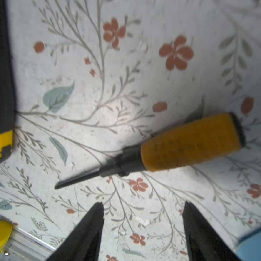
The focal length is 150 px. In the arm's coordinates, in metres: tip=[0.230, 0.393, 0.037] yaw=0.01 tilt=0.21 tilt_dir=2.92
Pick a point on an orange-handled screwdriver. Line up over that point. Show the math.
Orange-handled screwdriver: at (191, 145)
Where the gripper would land: (149, 179)
Offset right in the image ≈ 0.025 m
Offset up in the image ≈ 0.045 m
Image right, in the arm's axes = (cos(yaw), sin(yaw)) = (cos(0.01), sin(0.01)) = (1.000, 0.010)
Image up, in the arm's axes = (-sin(yaw), cos(yaw)) = (-0.010, 1.000)
Move = offset right × image right + offset up × image up = 0.025 × (1.000, 0.010) + 0.045 × (-0.010, 1.000) = (0.025, 0.045) m
Target = tip + move = (0.230, 0.393) + (0.025, 0.045) = (0.255, 0.438) m
Length of the move = √(0.025² + 0.045²) = 0.051 m
Lined up before moving (within 0.02 m)? 0.051 ≥ 0.02, so no
